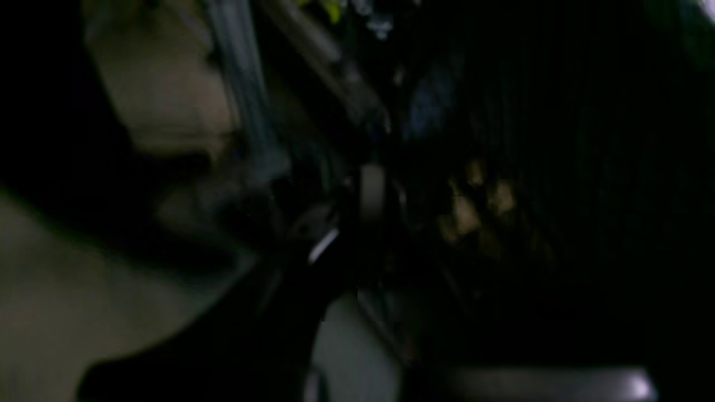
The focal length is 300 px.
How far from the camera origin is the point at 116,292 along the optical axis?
28.38 inches

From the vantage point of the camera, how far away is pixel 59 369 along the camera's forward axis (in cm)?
63.4

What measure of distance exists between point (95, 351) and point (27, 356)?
0.133 meters

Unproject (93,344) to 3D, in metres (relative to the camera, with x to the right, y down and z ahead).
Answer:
(-0.601, 0.314, 0.665)

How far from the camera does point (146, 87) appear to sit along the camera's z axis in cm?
84.6

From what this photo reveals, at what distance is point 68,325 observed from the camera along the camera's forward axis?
26.49 inches

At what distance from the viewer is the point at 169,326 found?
709 mm

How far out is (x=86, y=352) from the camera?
2.150ft

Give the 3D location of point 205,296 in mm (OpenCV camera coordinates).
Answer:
(-395, 231, 758)

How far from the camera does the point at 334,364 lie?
0.698m

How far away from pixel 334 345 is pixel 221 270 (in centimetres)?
34.5

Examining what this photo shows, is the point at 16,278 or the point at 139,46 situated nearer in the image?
the point at 16,278

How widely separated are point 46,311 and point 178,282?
0.278 metres

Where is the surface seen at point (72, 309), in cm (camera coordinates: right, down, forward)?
(-67.2, 24.4, 68.9)

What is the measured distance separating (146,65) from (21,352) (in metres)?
0.775

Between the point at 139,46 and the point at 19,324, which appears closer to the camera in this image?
the point at 19,324

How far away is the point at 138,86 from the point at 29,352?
690mm

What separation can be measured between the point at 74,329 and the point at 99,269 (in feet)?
0.454

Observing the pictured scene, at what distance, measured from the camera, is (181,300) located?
0.741 metres

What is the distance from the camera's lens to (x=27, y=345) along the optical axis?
641 mm

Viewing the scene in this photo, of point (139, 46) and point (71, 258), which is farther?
point (139, 46)
